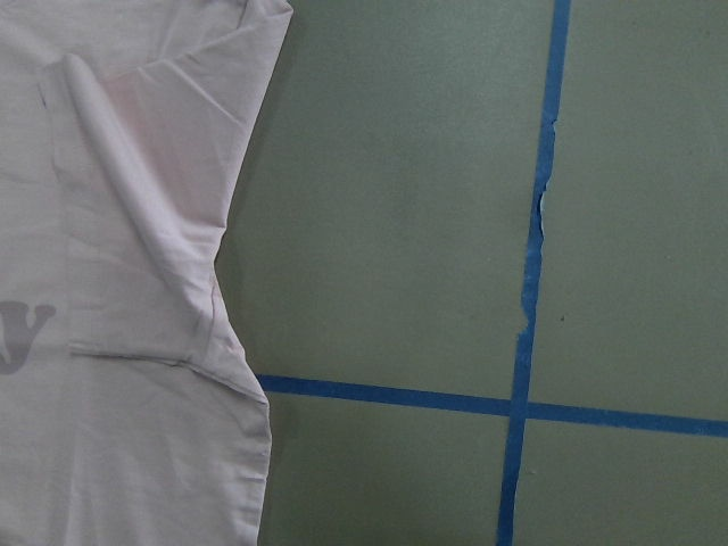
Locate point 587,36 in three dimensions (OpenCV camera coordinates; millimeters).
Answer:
(138, -145, 325)

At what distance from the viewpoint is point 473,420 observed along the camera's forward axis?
0.319m

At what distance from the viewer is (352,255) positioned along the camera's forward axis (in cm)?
32.0

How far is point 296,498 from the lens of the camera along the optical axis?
1.035ft

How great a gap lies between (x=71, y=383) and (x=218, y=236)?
0.124 m

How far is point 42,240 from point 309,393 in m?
0.184

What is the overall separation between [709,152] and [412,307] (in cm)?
20.8

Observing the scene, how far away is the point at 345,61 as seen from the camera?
0.323 metres

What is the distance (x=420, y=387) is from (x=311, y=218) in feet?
0.400

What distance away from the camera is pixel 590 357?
0.321m

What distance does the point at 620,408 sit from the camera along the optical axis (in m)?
0.321

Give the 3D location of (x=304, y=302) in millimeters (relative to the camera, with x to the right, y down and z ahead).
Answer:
(-37, 19, 319)

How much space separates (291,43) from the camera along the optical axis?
323mm

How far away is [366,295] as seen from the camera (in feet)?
1.049

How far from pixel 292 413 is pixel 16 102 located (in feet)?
0.827

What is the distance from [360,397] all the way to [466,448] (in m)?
0.072

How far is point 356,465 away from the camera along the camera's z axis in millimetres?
317

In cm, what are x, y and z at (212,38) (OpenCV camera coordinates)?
(-9.3, -14.2, 32.0)
